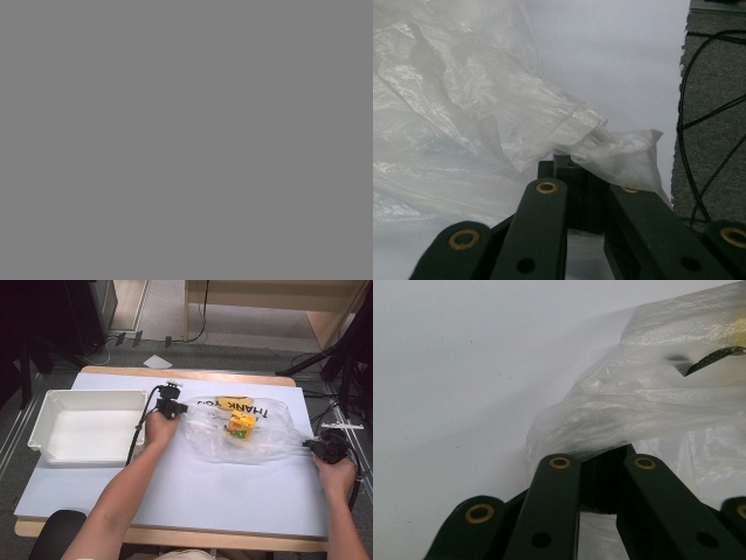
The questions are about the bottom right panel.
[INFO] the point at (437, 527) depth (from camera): 9.1 cm
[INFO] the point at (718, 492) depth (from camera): 10.4 cm
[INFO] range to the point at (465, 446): 10.3 cm
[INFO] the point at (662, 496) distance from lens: 6.0 cm
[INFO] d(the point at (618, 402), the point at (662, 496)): 5.4 cm
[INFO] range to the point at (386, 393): 10.4 cm
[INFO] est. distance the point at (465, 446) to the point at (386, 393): 4.0 cm
